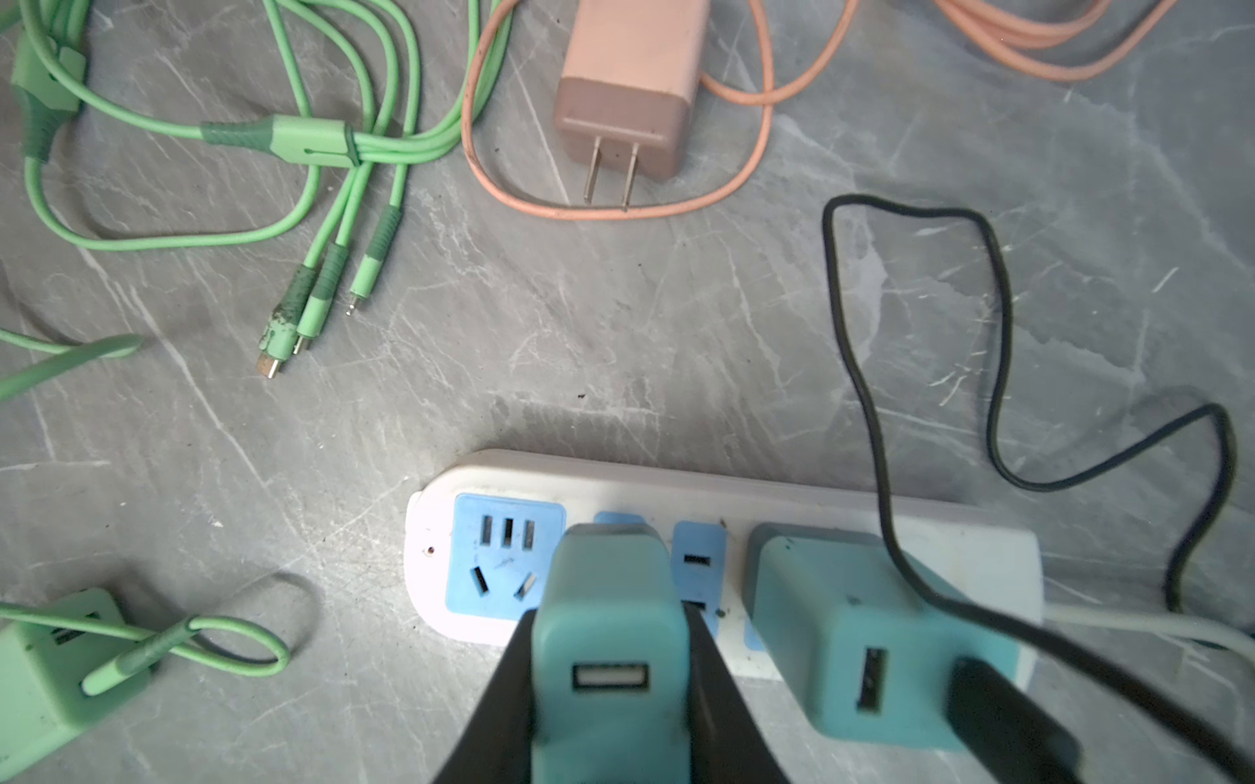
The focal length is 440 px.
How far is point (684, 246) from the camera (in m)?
0.16
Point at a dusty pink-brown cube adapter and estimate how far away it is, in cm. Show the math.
Location: (634, 53)
Opposite edges: (559, 87), (691, 108)
Span in the image = sqrt((691 - 559)^2 + (108 - 87)^2) = 134 px
True span ≈ 4.0 cm
Depth = focal length * true span / span in the image = 440 * 4.0 / 134 = 13.1 cm
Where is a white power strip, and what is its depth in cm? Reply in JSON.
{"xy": [987, 556], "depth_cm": 13.0}
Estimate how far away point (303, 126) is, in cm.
13.9
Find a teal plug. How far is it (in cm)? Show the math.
Location: (612, 627)
Opposite edges: (532, 654), (689, 654)
Span in the image = 689 - 532 = 157 px
True span ≈ 2.5 cm
Depth = focal length * true span / span in the image = 440 * 2.5 / 157 = 7.0 cm
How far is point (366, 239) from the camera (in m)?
0.16
